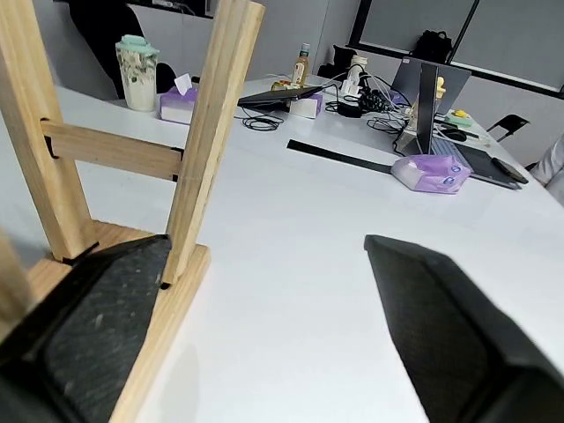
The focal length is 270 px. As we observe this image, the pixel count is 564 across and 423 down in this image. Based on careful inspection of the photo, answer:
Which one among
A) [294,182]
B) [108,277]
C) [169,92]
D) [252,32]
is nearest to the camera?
[108,277]

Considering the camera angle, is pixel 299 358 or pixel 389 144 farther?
pixel 389 144

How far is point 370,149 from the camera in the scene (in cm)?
66.2

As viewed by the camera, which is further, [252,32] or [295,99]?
[295,99]

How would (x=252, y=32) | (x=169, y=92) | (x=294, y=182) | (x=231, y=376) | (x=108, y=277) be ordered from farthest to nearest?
(x=169, y=92)
(x=294, y=182)
(x=231, y=376)
(x=252, y=32)
(x=108, y=277)

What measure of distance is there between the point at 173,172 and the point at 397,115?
1.068 meters

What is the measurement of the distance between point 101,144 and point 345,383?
24.0 cm

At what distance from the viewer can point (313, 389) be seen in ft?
0.653

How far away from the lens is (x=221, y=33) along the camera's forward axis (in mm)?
136

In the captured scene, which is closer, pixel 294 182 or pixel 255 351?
pixel 255 351

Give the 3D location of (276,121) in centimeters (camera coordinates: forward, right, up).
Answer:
(71.0, -0.5, 28.0)

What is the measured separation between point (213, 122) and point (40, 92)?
0.102 meters

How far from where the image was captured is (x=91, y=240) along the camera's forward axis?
0.232 m

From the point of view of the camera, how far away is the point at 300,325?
240 millimetres

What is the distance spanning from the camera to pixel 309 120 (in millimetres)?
775

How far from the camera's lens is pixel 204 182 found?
0.591 ft

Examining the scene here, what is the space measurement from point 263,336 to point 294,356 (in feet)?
0.098

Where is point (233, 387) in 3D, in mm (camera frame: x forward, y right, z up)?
(191, -31, -114)

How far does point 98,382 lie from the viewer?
0.061 meters

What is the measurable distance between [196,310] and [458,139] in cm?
101.7

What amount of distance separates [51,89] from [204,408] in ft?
0.726

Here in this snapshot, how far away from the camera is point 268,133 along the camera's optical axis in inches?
24.54

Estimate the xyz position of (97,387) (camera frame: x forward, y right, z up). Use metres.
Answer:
(0.061, -0.041, -0.037)
